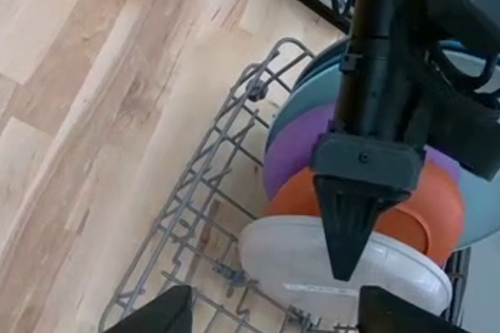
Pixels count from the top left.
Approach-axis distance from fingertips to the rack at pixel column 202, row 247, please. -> Around 0.364 m
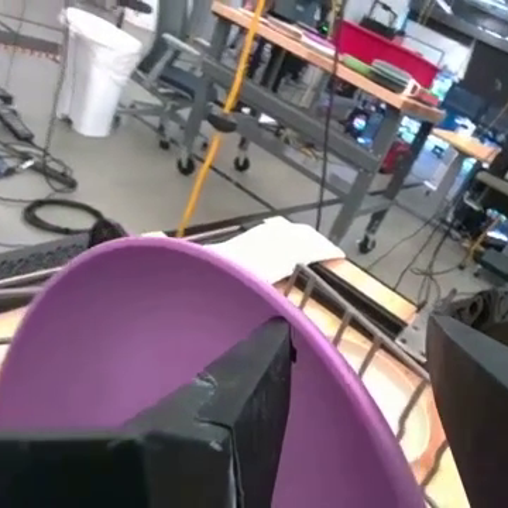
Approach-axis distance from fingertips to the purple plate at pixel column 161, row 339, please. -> Around 0.046 m
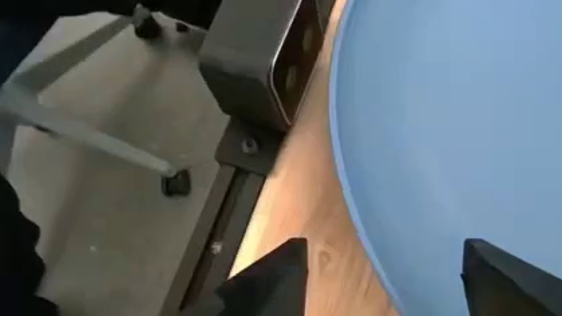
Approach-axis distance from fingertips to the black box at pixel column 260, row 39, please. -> Around 0.053 m
